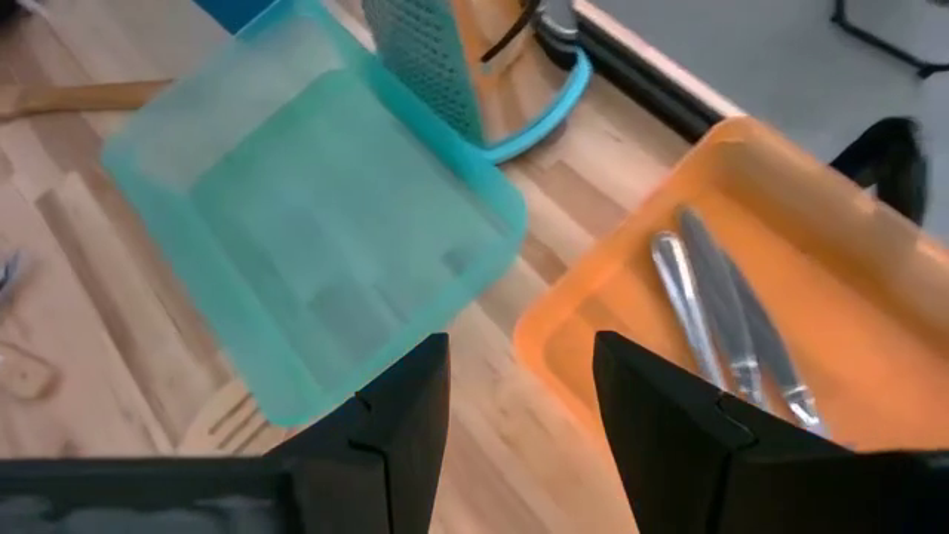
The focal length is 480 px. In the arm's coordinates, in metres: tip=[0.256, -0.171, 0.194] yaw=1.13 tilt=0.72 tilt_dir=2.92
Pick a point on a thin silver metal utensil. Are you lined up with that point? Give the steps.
Thin silver metal utensil: at (670, 258)
Where the gripper would land, going straight down: (564, 405)
Error right in the picture ~ 0.073 m
Error up in the picture ~ 0.090 m
Picture right, in the arm's axes = (cos(yaw), sin(yaw)) = (cos(1.13), sin(1.13)) = (0.427, 0.904)
Picture up, in the arm's axes = (-sin(yaw), cos(yaw)) = (-0.904, 0.427)
Move = error right * picture right + error up * picture up = 0.073 * (0.427, 0.904) + 0.090 * (-0.904, 0.427) = (-0.050, 0.104) m
Target = tip + move = (0.256, -0.171) + (-0.050, 0.104) = (0.206, -0.067) m
Length of the move = sqrt((-0.050)**2 + 0.104**2) = 0.115 m
Lined up (within 0.02 m)? 0.115 >= 0.02, so no
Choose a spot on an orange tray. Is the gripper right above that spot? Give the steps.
Orange tray: at (841, 266)
Where the gripper would land, going straight down: (564, 405)
Error right in the picture ~ 0.171 m
Error up in the picture ~ 0.078 m
Picture right, in the arm's axes = (cos(yaw), sin(yaw)) = (cos(1.13), sin(1.13)) = (0.427, 0.904)
Picture up, in the arm's axes = (-sin(yaw), cos(yaw)) = (-0.904, 0.427)
Move = error right * picture right + error up * picture up = 0.171 * (0.427, 0.904) + 0.078 * (-0.904, 0.427) = (0.003, 0.188) m
Target = tip + move = (0.256, -0.171) + (0.003, 0.188) = (0.259, 0.017) m
Length of the move = sqrt(0.003**2 + 0.188**2) = 0.188 m
Lined up (within 0.02 m)? 0.188 >= 0.02, so no
